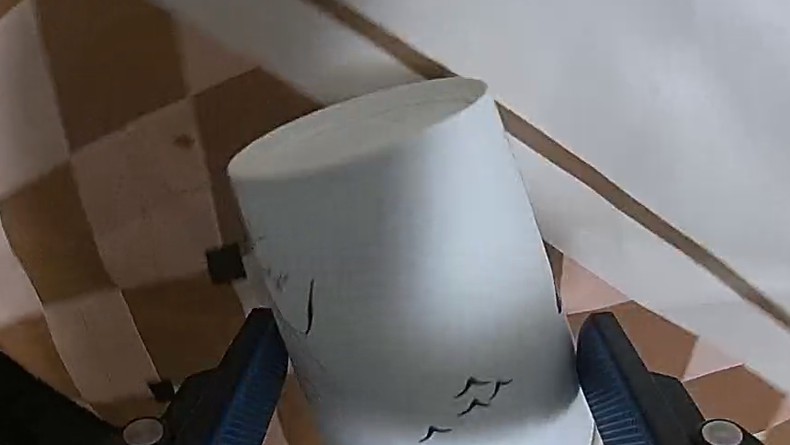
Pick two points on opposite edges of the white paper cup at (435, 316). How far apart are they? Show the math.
Physical span ≈ 5.2 cm
Opposite edges: (294, 369), (552, 274)
Span in pixels = √((552 − 294)² + (369 − 274)²) = 275 px
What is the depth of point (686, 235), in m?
0.148
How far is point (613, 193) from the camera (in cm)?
14.3
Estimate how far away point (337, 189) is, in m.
0.083
